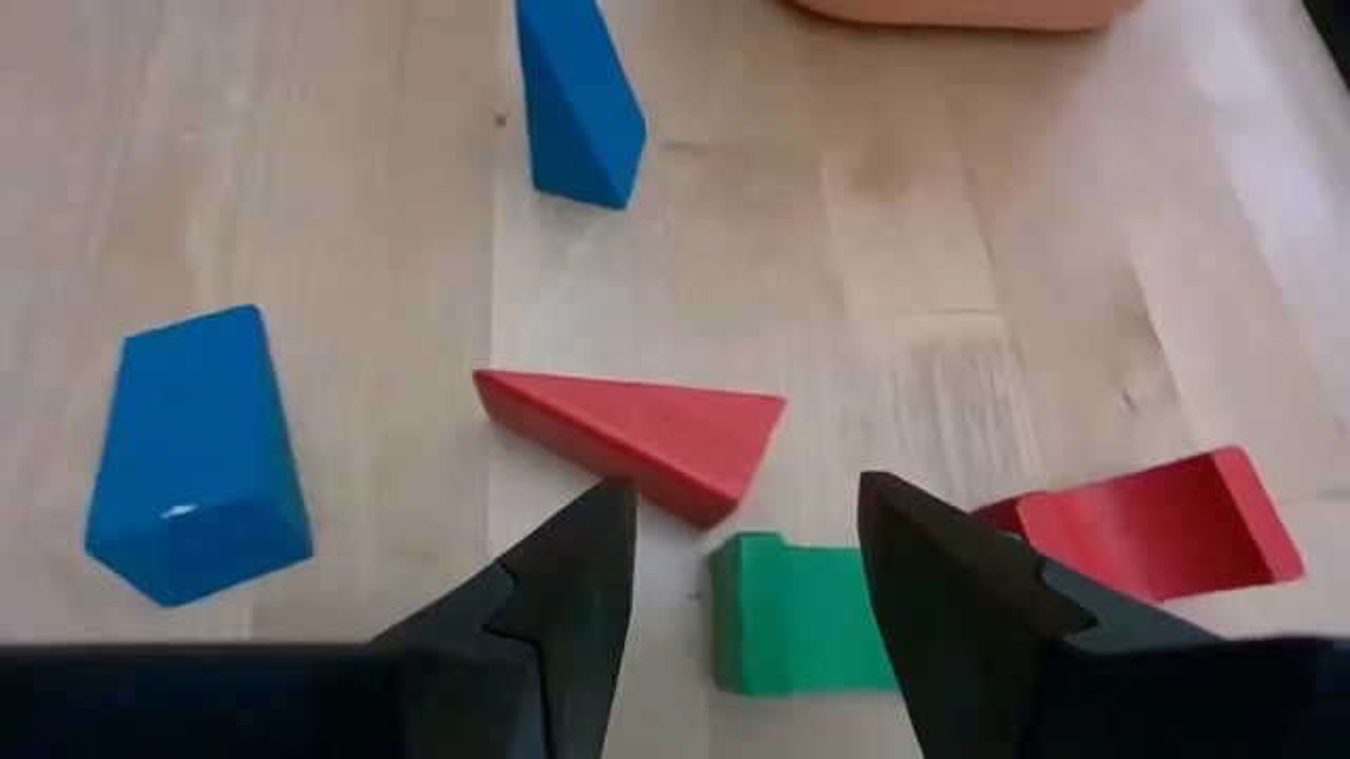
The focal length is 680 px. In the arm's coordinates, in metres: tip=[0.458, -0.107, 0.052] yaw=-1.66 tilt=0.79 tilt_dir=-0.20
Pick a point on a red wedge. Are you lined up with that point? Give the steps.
Red wedge: pixel (633, 435)
Going straight down, the gripper lands at: (699, 556)
Offset right in the image ≈ -0.018 m
Offset up in the image ≈ 0.018 m
Image right, in the arm's axes = (cos(yaw), sin(yaw)) = (cos(-1.66), sin(-1.66)) = (-0.089, -0.996)
Image up, in the arm's axes = (-sin(yaw), cos(yaw)) = (0.996, -0.089)
Move = offset right × image right + offset up × image up = -0.018 × (-0.089, -0.996) + 0.018 × (0.996, -0.089) = (0.020, 0.016) m
Target = tip + move = (0.458, -0.107) + (0.020, 0.016) = (0.478, -0.091) m
Distance to move = √(0.020² + 0.016²) = 0.026 m
Lined up (within 0.02 m)? 0.026 ≥ 0.02, so no
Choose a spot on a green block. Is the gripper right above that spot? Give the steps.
Green block: pixel (792, 616)
Going straight down, the gripper lands at: (699, 556)
Offset right in the image ≈ 0.016 m
Offset up in the image ≈ -0.015 m
Image right, in the arm's axes = (cos(yaw), sin(yaw)) = (cos(-1.66), sin(-1.66)) = (-0.089, -0.996)
Image up, in the arm's axes = (-sin(yaw), cos(yaw)) = (0.996, -0.089)
Move = offset right × image right + offset up × image up = 0.016 × (-0.089, -0.996) + (-0.015) × (0.996, -0.089) = (-0.016, -0.015) m
Target = tip + move = (0.458, -0.107) + (-0.016, -0.015) = (0.442, -0.122) m
Distance to move = √((-0.016)² + (-0.015)²) = 0.022 m
Lined up (within 0.02 m)? 0.022 ≥ 0.02, so no
